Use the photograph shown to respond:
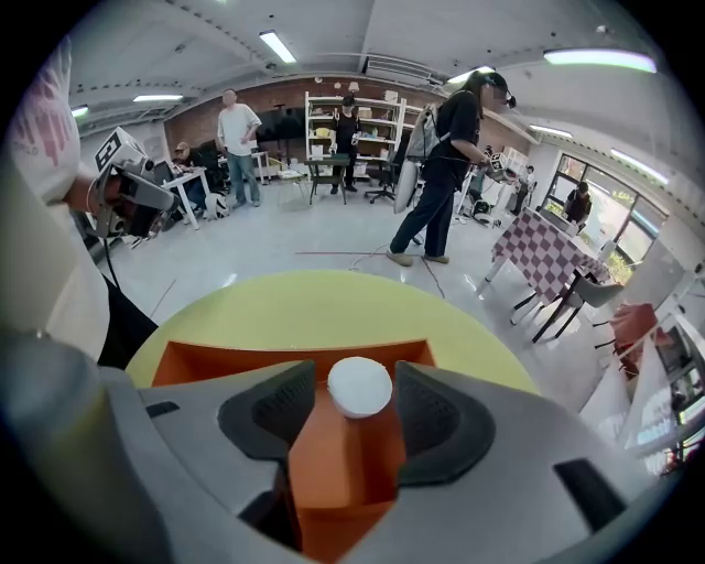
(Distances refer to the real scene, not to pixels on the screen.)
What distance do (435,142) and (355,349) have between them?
126.8 cm

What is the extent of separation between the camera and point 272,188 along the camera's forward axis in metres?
3.223

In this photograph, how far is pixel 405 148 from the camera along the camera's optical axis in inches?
84.92

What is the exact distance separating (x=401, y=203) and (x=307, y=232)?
3.595 ft

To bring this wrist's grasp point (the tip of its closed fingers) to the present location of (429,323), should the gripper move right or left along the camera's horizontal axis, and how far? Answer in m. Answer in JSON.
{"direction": "right", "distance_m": 0.116}

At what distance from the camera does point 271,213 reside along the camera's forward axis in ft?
7.302

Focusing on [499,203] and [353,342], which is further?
[499,203]

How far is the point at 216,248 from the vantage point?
61.16 inches

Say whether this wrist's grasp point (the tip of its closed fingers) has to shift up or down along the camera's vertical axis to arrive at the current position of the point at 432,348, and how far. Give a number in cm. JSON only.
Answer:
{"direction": "down", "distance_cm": 3.6}

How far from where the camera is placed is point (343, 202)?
2.620 m

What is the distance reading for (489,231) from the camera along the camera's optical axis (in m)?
2.310

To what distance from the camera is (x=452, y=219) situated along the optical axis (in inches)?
96.10

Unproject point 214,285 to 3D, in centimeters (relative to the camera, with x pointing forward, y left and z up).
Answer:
(117.8, 117.1, -6.0)

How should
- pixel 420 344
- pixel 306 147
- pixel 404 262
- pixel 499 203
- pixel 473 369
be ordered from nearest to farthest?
pixel 420 344 → pixel 473 369 → pixel 404 262 → pixel 499 203 → pixel 306 147

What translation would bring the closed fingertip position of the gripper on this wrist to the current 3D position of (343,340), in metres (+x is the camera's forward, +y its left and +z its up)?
(0.089, 0.004, -0.023)

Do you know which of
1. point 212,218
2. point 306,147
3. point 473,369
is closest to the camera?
point 473,369

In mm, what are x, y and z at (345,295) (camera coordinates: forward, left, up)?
(250, 10, -26)

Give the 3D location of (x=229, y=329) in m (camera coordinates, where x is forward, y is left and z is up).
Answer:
(0.191, 0.166, -0.069)

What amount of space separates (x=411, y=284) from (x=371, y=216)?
1.326 m

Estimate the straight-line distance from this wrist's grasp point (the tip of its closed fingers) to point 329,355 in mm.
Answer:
29

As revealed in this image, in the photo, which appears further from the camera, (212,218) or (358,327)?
(212,218)

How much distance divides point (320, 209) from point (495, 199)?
333.9 cm

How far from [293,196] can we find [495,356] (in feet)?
10.839

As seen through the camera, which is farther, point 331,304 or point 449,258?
point 449,258

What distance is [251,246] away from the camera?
1.605 metres

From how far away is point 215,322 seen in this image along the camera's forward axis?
0.195m

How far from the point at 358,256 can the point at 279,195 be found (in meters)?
2.353
